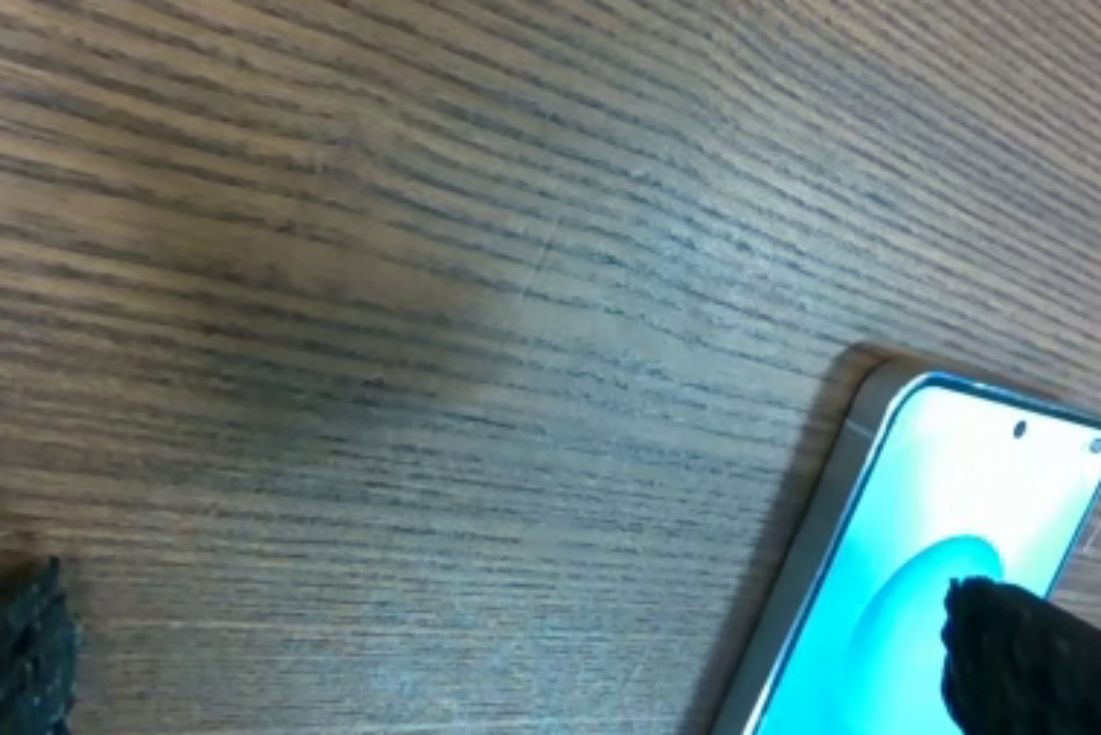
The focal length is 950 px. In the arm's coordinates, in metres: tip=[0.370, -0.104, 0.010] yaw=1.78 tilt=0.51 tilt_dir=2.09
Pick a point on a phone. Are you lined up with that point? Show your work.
Phone: pixel (965, 480)
Where the gripper would land: (422, 511)
Gap right in the picture ≈ 0.094 m
Gap up in the picture ≈ -0.015 m, after correcting for the viewing angle (in raw pixels, the point is above the landing spot)
Picture right, in the arm's axes = (cos(yaw), sin(yaw)) = (cos(1.78), sin(1.78)) = (-0.208, 0.978)
Picture up, in the arm's axes = (-sin(yaw), cos(yaw)) = (-0.978, -0.208)
Move = gap right · picture right + gap up · picture up = 0.094 · (-0.208, 0.978) + (-0.015) · (-0.978, -0.208) = (-0.005, 0.095) m
Target = tip + move = (0.370, -0.104) + (-0.005, 0.095) = (0.365, -0.009) m
Distance to move = √((-0.005)² + 0.095²) = 0.095 m
Lined up (within 0.02 m)? 0.095 ≥ 0.02, so no
